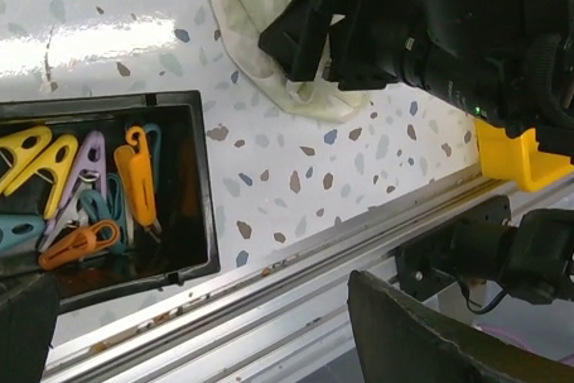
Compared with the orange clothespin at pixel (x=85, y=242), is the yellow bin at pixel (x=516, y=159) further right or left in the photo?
right
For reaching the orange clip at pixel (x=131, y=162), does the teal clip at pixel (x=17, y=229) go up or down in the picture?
up
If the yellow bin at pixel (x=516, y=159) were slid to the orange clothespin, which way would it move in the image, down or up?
down
